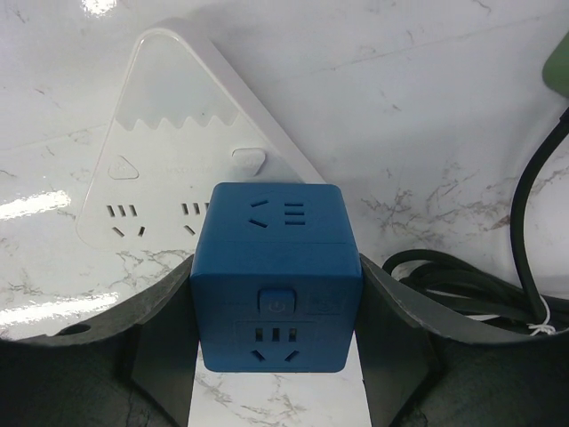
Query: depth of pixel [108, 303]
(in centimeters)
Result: About 25.8 cm.
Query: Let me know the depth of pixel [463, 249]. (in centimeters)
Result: About 22.6 cm.
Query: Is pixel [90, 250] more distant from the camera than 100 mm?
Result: Yes.
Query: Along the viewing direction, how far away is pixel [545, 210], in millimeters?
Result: About 213 mm.
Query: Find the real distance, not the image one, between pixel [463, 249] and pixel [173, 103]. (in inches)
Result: About 7.7 in.
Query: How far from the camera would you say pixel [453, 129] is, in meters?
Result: About 0.197 m.
